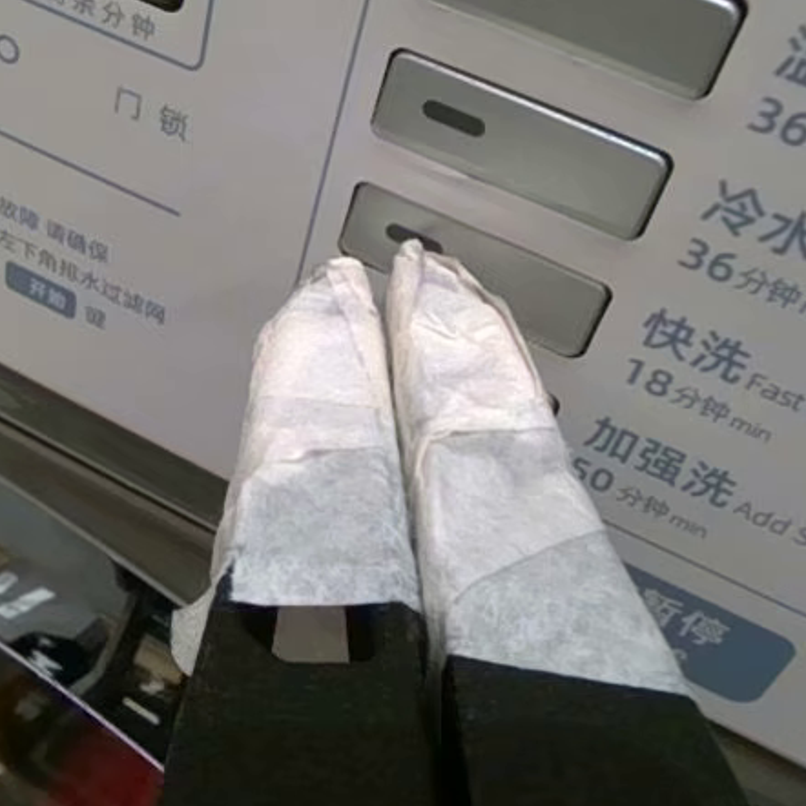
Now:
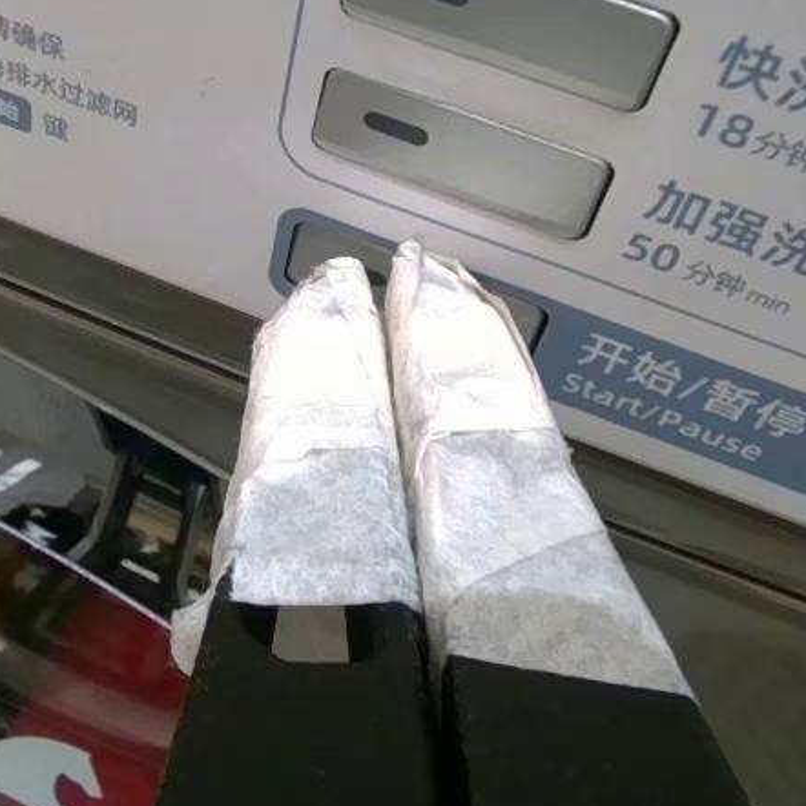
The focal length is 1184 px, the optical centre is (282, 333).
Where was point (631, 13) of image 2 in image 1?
[574, 281]
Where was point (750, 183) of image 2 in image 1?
[671, 426]
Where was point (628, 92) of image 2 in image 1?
[570, 341]
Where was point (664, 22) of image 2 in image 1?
[600, 291]
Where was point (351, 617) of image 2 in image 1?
on the gripper
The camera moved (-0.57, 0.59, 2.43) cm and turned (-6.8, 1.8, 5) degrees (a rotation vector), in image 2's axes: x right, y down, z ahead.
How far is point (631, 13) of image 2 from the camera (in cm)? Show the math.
Match in image 1: (574, 281)
Lens distortion: small
With the camera's turn undone = (574, 281) rotated by (6.8, -1.8, -5) degrees = (527, 116)
Shift in x = 527 − 631 = -104 px
Pixels from centre = 527 − 282 = 245 px
Depth = (focal length × move right − pixels from centre × move ahead) ÷ shift = (1184 × (-0.57) − 245 × 2.43) ÷ (-104) = (-674.88 − 595.35) ÷ (-104) = -1270.23 ÷ (-104) = 12.2 cm
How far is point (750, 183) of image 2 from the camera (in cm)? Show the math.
Match in image 1: (671, 426)
Lens distortion: small
With the camera's turn undone = (671, 426) rotated by (6.8, -1.8, -5) degrees = (630, 253)
Shift in x = 630 − 750 = -120 px
Pixels from centre = 630 − 282 = 348 px
Depth = (focal length × move right − pixels from centre × move ahead) ÷ shift = (1184 × (-0.57) − 348 × 2.43) ÷ (-120) = (-674.88 − 845.64) ÷ (-120) = -1520.52 ÷ (-120) = 12.7 cm
